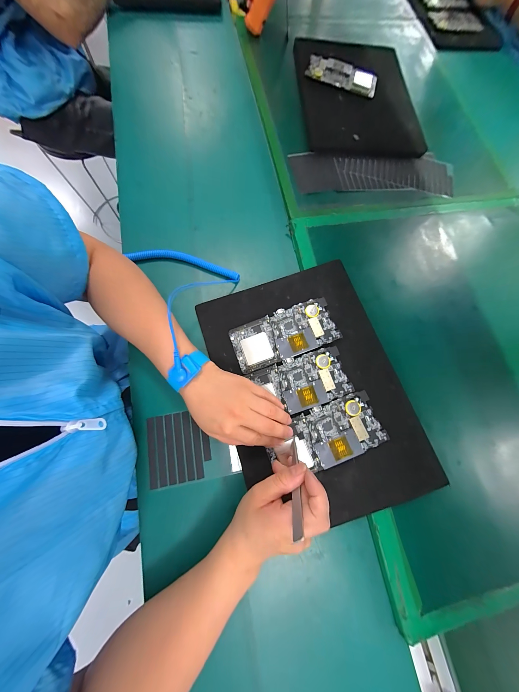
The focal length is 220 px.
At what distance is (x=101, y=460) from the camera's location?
214 mm

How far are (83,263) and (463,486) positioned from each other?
95.2 cm

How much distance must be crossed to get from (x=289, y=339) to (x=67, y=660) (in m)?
0.392

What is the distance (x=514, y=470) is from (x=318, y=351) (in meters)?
0.672

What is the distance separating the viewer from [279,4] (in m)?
0.455

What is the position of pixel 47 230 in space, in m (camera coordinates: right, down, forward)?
(-0.213, -0.116, 0.221)

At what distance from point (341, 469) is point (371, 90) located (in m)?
0.708

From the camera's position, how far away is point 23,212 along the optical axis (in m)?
0.202

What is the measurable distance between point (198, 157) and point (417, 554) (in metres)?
1.146

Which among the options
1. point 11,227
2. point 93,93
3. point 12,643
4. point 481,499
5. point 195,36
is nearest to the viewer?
point 12,643

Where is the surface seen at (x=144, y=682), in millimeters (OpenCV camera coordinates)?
(-105, 306, 201)

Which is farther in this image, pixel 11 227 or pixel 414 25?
pixel 414 25

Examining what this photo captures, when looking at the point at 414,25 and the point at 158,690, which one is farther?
the point at 414,25

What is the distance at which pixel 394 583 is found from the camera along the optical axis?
269 mm

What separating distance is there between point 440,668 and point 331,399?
0.343 meters

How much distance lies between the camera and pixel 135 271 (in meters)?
0.304

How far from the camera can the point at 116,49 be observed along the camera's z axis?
0.502 meters

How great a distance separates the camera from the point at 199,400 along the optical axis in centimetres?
26.4

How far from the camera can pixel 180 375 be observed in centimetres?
26.7

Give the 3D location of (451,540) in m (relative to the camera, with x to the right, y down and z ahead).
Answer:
(0.482, 0.486, 0.551)

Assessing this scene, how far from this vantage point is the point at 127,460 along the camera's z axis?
0.246 metres

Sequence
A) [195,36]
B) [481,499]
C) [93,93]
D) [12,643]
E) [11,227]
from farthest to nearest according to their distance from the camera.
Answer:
[93,93], [481,499], [195,36], [11,227], [12,643]

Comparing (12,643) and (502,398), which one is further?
(502,398)
